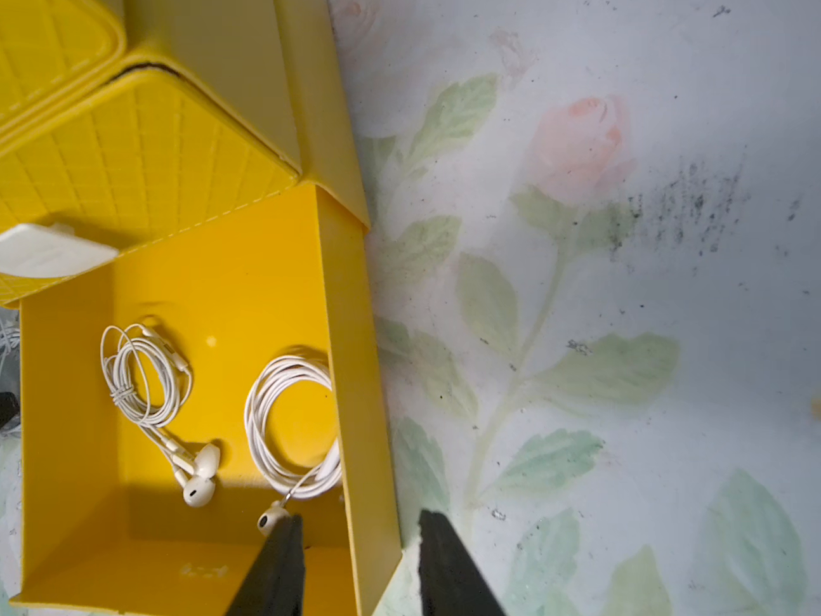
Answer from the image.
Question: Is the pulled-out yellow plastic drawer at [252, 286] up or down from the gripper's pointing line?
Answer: In the gripper's own frame, the vertical direction toward the pulled-out yellow plastic drawer at [252, 286] is down.

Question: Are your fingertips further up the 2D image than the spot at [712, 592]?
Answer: Yes.

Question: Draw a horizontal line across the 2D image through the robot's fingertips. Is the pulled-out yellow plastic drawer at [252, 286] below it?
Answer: No.

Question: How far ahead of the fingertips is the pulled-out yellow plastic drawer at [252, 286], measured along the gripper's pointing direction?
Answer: Approx. 16.4 centimeters.

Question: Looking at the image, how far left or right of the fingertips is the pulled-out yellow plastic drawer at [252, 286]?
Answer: 5.9 centimeters to the left to line up with the pulled-out yellow plastic drawer at [252, 286].

